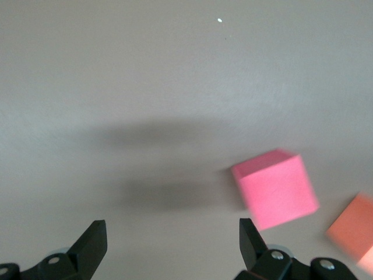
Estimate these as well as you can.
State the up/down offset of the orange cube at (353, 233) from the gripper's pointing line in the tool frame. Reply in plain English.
Measured in the wrist cam image, the orange cube at (353, 233)'s vertical distance from the end effector's aim line is 2.0 in down.

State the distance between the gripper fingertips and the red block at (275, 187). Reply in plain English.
The red block at (275, 187) is located 4.5 in from the end effector's fingertips.

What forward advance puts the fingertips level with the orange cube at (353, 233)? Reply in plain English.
For the fingertips to be even with the orange cube at (353, 233), the arm must advance 3.0 in.

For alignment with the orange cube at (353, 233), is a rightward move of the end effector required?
yes

